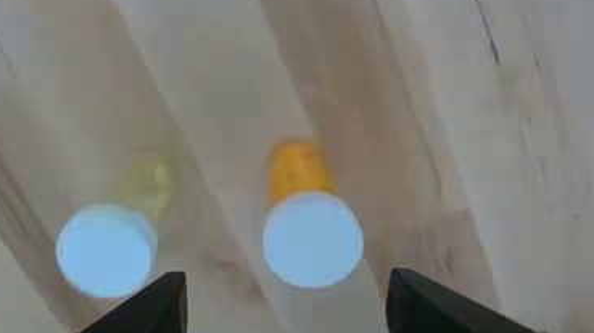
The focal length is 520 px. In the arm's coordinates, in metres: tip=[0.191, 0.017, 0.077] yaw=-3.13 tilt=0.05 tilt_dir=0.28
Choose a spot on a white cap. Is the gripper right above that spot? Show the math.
White cap: pixel (311, 227)
Going straight down, the gripper lands at: (286, 231)
Offset right in the image ~ 0.007 m
Offset up in the image ~ 0.001 m
Image right, in the arm's axes = (cos(yaw), sin(yaw)) = (cos(-3.13), sin(-3.13)) = (-1.000, -0.012)
Image up, in the arm's axes = (-sin(yaw), cos(yaw)) = (0.012, -1.000)
Move = offset right * image right + offset up * image up = 0.007 * (-1.000, -0.012) + 0.001 * (0.012, -1.000) = (-0.007, -0.001) m
Goal = tip + move = (0.191, 0.017) + (-0.007, -0.001) = (0.184, 0.016) m
Distance to move = sqrt((-0.007)**2 + (-0.001)**2) = 0.007 m
Lined up (within 0.02 m)? 0.007 < 0.02, so yes
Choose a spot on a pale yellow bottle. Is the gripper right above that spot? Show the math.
Pale yellow bottle: pixel (108, 238)
Going straight down, the gripper lands at: (286, 231)
Offset right in the image ~ -0.047 m
Offset up in the image ~ -0.001 m
Image right, in the arm's axes = (cos(yaw), sin(yaw)) = (cos(-3.13), sin(-3.13)) = (-1.000, -0.012)
Image up, in the arm's axes = (-sin(yaw), cos(yaw)) = (0.012, -1.000)
Move = offset right * image right + offset up * image up = -0.047 * (-1.000, -0.012) + (-0.001) * (0.012, -1.000) = (0.047, 0.002) m
Goal = tip + move = (0.191, 0.017) + (0.047, 0.002) = (0.238, 0.019) m
Distance to move = sqrt(0.047**2 + 0.002**2) = 0.047 m
Lined up (within 0.02 m)? 0.047 >= 0.02, so no
